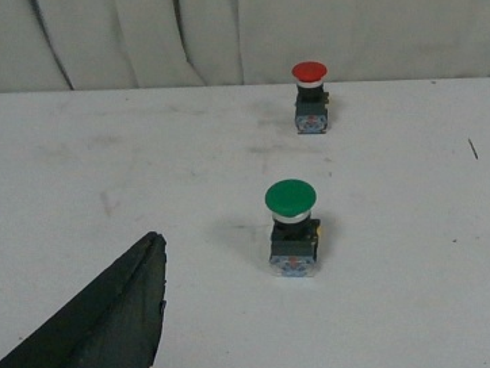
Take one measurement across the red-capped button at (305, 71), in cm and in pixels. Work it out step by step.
Actual size ≈ 3.6 cm
Endpoints: (293, 71), (326, 71)
Size in the image = 326 - 293 = 33 px
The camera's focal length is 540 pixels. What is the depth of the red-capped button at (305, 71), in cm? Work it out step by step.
Depth = focal length × actual size / size in the image = 540 × 3.6 / 33 = 58.9 cm
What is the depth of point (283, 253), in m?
0.414
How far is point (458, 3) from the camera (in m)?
0.640
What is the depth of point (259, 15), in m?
0.637
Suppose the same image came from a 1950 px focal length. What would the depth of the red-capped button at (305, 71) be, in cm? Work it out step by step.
Depth = focal length × actual size / size in the image = 1950 × 3.6 / 33 = 212.7 cm
